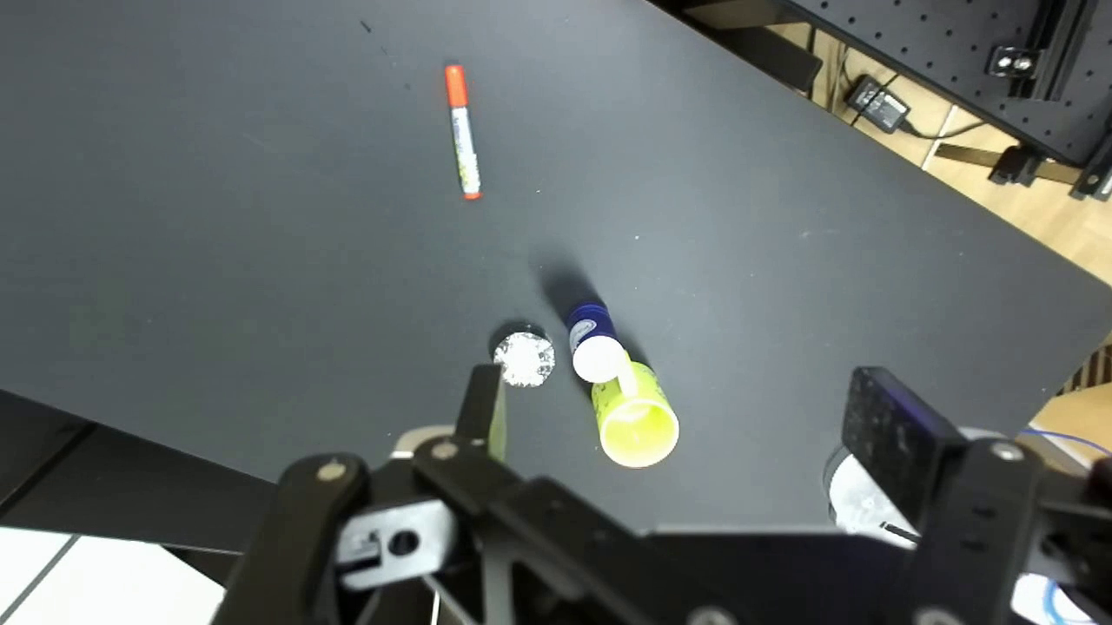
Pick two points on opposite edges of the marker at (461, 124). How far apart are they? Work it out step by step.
Real span ~ 13.1 cm
Edge pixels: (453, 65), (472, 199)
Span in the image = sqrt((472 - 453)**2 + (199 - 65)**2) = 135 px
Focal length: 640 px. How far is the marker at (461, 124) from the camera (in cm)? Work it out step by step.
Distance = focal length * real span / span in the image = 640 * 13.1 / 135 = 62.1 cm
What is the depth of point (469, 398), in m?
0.14
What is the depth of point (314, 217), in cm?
67.8
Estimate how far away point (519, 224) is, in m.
0.70
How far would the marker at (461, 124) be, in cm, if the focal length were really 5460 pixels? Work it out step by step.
Distance = focal length * real span / span in the image = 5460 * 13.1 / 135 = 529.8 cm
